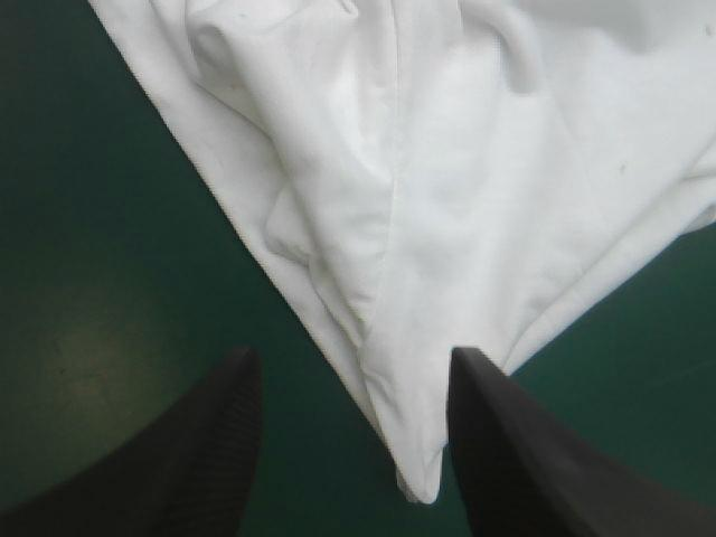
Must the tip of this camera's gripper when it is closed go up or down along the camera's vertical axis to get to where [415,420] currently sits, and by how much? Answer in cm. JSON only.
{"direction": "down", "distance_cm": 4.9}

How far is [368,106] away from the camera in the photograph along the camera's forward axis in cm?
24.4

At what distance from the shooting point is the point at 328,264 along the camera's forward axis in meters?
0.239

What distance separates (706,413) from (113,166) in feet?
0.977

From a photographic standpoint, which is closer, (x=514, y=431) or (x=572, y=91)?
(x=514, y=431)

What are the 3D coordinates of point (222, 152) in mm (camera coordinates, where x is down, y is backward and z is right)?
(-39, -242, -57)

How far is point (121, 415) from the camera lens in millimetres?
244

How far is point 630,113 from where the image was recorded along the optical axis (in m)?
0.260

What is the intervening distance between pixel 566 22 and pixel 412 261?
0.427 feet

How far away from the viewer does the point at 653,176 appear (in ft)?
0.860

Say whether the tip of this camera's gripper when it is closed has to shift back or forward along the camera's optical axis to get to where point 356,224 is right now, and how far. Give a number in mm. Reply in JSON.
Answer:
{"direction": "forward", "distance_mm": 112}

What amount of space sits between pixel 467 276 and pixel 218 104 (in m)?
0.136

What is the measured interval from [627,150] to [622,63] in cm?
4.0

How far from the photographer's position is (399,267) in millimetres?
253

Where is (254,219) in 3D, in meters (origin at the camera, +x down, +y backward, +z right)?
(-0.009, -0.244, -0.044)

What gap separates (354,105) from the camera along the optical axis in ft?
0.794

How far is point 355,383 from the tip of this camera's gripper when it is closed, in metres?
0.136

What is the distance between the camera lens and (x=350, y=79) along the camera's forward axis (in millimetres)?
244

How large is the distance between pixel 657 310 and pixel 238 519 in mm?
232

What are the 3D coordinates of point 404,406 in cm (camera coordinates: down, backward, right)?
(7.4, -24.8, 2.3)

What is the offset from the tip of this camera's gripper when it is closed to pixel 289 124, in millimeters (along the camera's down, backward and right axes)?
(-75, -86, -26)

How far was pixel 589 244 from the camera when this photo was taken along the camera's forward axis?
0.855ft

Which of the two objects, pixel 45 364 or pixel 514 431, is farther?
pixel 45 364

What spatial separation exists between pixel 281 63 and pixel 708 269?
22.0cm

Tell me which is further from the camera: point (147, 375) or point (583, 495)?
point (147, 375)
